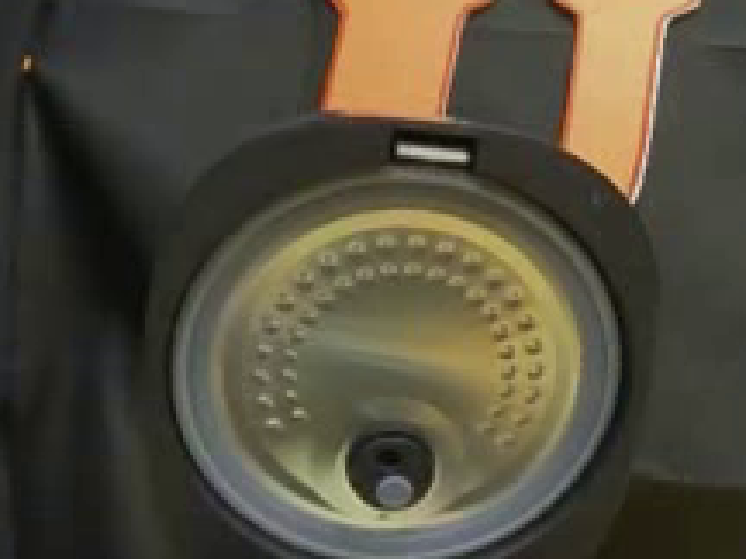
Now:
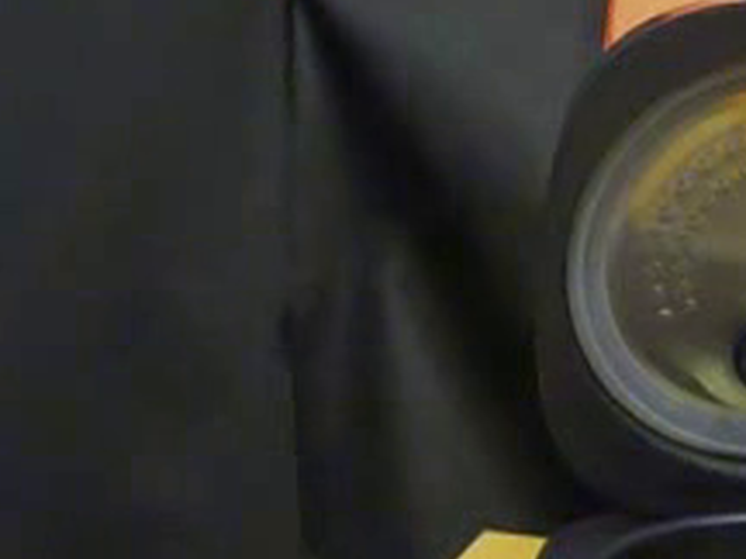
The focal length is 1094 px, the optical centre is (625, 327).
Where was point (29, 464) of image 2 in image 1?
out of view
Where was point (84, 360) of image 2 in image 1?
out of view
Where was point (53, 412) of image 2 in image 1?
out of view
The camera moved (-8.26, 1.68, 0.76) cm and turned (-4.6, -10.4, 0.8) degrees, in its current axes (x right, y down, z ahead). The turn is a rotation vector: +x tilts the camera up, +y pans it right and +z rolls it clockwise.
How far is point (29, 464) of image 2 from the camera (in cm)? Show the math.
Same point in image 1: out of view, so can't triangulate
Estimated depth ≈ 77.2 cm
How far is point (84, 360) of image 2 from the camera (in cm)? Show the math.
Same point in image 1: out of view, so can't triangulate
Estimated depth ≈ 79.4 cm
